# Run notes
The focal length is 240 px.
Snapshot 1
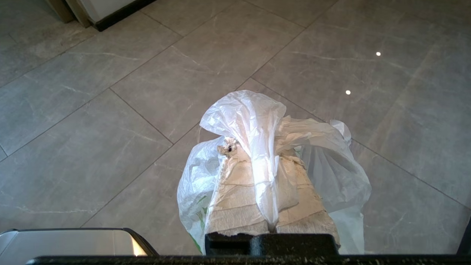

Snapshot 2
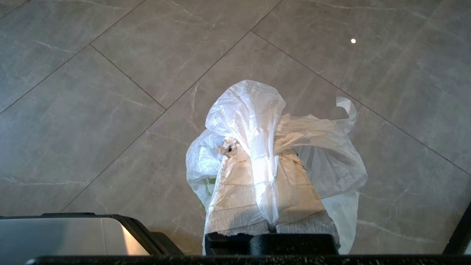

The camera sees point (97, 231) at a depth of forty centimetres.
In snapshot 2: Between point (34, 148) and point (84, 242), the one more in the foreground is point (84, 242).
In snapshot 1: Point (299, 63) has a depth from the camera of one hundred four centimetres.
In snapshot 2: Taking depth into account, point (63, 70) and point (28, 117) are nineteen centimetres apart.
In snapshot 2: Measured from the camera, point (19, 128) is seventy-seven centimetres away.
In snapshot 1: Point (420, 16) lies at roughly one hundred twenty centimetres from the camera.
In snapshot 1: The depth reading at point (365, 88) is ninety-six centimetres.
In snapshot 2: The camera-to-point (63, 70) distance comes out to eighty-five centimetres.
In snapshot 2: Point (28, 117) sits seventy-eight centimetres from the camera.
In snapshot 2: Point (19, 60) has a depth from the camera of eighty-seven centimetres.
